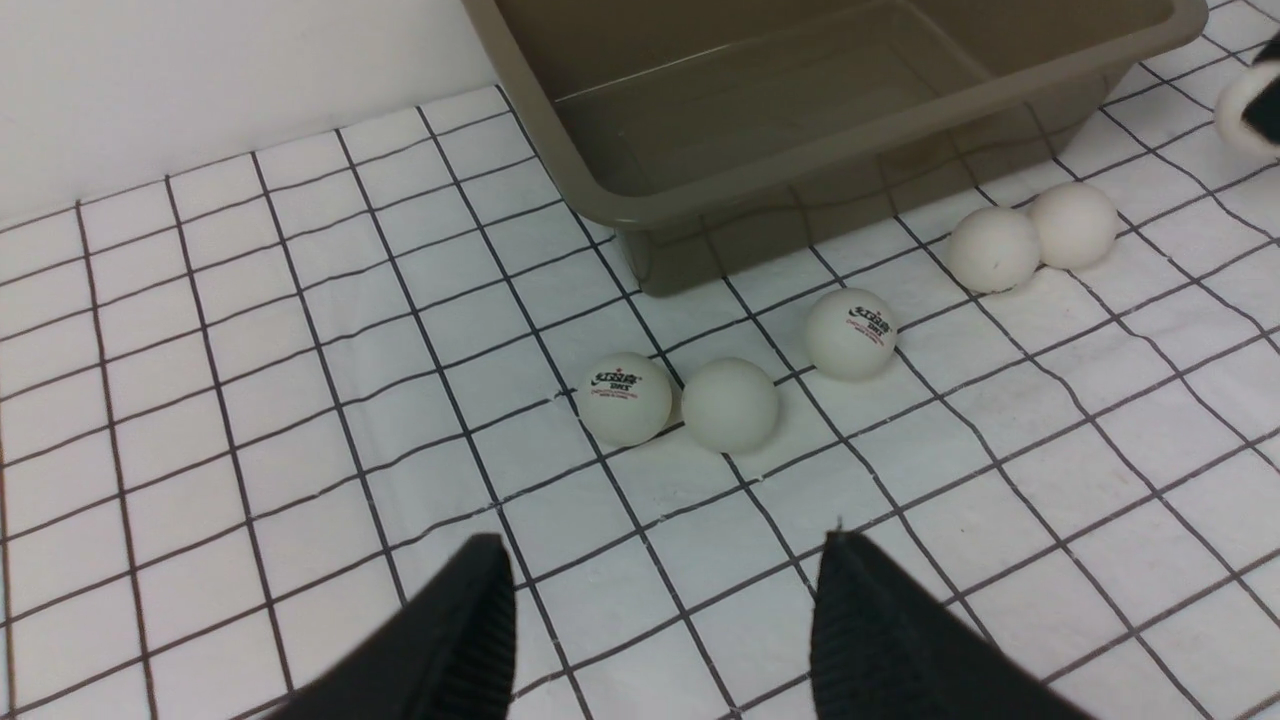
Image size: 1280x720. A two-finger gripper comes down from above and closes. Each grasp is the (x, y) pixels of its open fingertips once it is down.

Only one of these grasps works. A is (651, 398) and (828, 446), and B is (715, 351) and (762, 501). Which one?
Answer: B

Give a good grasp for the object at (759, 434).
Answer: [[724, 352], [737, 499]]

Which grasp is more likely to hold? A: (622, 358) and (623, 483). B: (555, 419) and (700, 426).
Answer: A

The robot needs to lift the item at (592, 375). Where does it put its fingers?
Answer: [[561, 483], [680, 353]]

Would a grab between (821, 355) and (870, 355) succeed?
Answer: No

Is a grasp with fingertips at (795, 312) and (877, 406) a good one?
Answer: Yes

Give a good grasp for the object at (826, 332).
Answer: [[778, 339], [914, 366]]

